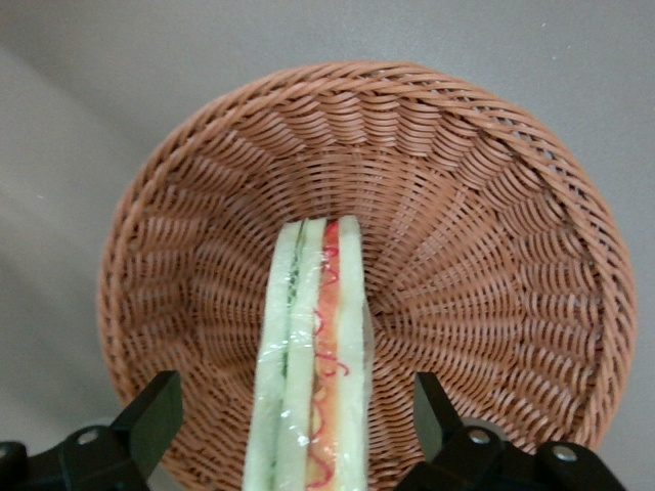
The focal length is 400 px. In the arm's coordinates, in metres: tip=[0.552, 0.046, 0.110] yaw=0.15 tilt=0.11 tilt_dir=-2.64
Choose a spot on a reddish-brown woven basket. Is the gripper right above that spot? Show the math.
Reddish-brown woven basket: at (498, 276)
Where the gripper would land: (310, 349)
Gap right in the picture ≈ 0.107 m
Gap up in the picture ≈ 0.018 m
Picture right, in the arm's axes = (cos(yaw), sin(yaw)) = (cos(0.15), sin(0.15)) = (0.989, 0.149)
Picture up, in the arm's axes = (-sin(yaw), cos(yaw)) = (-0.149, 0.989)
Move = gap right × picture right + gap up × picture up = 0.107 × (0.989, 0.149) + 0.018 × (-0.149, 0.989) = (0.103, 0.034) m
Target = tip + move = (0.552, 0.046) + (0.103, 0.034) = (0.655, 0.080) m
Length of the move = √(0.103² + 0.034²) = 0.108 m
Lined up (within 0.02 m)? 0.108 ≥ 0.02, so no
